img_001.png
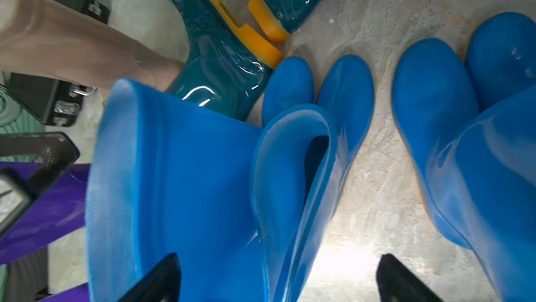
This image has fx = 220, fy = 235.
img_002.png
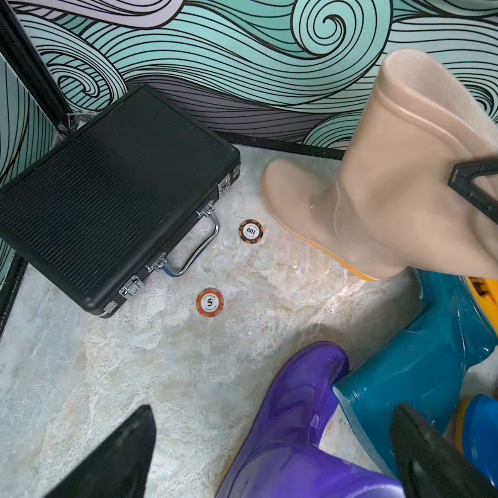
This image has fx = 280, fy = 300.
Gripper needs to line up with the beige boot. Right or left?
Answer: right
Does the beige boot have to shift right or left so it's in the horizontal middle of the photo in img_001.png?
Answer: right
